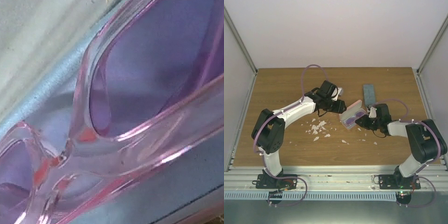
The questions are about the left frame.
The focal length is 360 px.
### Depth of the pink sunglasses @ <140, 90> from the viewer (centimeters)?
10.6

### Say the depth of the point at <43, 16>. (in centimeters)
11.9

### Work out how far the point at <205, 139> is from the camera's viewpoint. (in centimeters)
9.2

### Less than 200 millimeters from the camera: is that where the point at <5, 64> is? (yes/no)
yes

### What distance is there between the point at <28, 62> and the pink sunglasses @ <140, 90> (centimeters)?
4.7

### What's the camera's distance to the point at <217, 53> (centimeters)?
9.5

